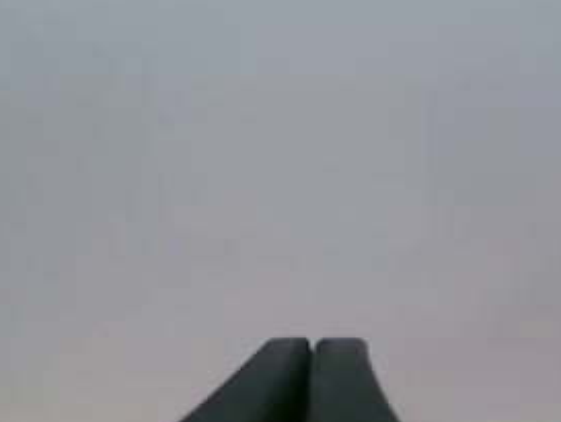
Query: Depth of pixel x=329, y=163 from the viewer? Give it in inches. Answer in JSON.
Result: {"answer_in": 15.9}
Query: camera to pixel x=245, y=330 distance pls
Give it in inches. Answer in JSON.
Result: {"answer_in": 18.1}
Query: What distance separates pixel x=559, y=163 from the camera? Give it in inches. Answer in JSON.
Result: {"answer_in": 15.1}
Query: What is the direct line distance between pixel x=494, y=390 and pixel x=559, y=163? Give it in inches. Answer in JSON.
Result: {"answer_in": 5.6}
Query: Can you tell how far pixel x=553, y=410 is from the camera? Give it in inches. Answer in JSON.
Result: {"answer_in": 17.7}
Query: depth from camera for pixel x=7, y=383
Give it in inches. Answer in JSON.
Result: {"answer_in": 19.8}
